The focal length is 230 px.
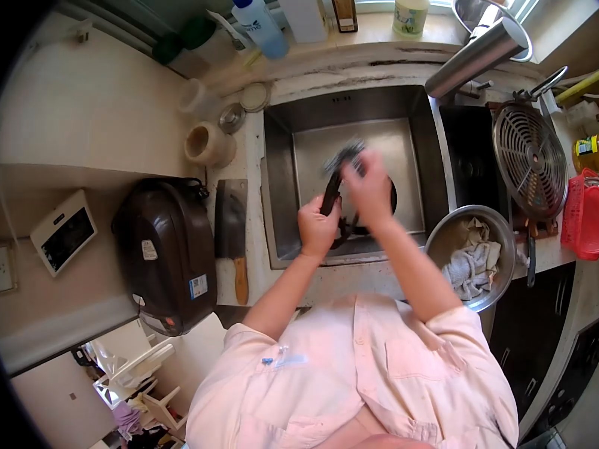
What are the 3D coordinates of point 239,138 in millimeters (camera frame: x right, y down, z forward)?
(-160, -223, 558)

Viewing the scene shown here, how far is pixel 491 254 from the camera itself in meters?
0.37

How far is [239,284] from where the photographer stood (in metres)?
0.55

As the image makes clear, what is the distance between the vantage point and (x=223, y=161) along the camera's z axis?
541mm

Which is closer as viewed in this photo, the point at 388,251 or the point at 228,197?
the point at 388,251

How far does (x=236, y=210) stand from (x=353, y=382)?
464mm

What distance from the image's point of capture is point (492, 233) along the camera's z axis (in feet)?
1.20

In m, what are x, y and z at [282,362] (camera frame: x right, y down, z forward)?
(-0.025, 0.171, 0.247)

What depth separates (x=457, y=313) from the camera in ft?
0.86

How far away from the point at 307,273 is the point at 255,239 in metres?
0.22

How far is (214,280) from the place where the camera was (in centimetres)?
53.1

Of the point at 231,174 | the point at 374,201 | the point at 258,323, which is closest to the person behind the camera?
the point at 374,201

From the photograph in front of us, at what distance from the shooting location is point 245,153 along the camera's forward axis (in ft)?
1.81

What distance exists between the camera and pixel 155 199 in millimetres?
418

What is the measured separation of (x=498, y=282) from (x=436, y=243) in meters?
0.19

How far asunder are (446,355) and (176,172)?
2.062 feet

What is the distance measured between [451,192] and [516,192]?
0.546 feet

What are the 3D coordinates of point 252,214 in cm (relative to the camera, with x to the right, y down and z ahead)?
(-11.4, -2.4, 55.0)

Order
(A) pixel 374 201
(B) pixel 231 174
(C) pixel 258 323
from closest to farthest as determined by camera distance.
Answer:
(A) pixel 374 201
(C) pixel 258 323
(B) pixel 231 174

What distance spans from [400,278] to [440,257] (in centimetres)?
18.0

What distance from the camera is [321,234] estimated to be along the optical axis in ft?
1.20
